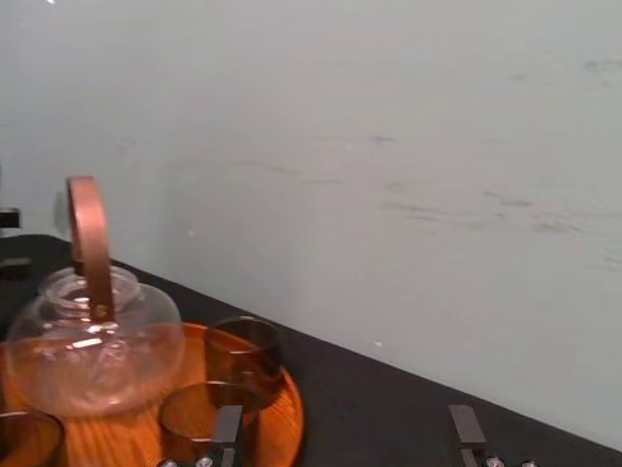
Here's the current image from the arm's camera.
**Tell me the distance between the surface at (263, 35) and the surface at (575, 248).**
roughly 37.6 cm

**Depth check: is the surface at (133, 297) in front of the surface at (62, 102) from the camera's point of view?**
yes

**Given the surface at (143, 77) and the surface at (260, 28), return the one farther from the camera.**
the surface at (143, 77)

